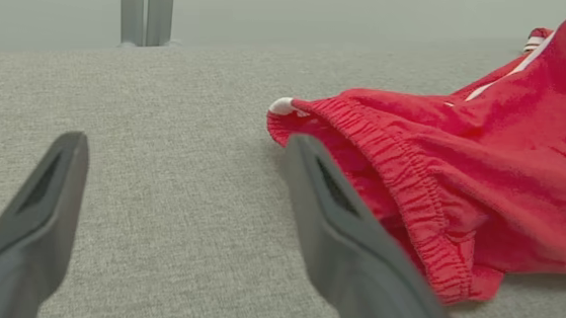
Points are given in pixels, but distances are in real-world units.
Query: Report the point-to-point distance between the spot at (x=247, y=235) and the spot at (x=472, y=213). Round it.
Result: 10 cm
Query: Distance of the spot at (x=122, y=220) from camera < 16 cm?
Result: no
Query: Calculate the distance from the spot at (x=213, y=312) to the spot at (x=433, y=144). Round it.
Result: 12 cm
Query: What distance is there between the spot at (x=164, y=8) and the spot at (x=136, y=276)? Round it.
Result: 57 cm
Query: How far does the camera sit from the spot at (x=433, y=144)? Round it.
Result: 25 cm
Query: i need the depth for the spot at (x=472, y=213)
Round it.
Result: 24 cm
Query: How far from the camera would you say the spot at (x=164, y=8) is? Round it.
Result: 70 cm
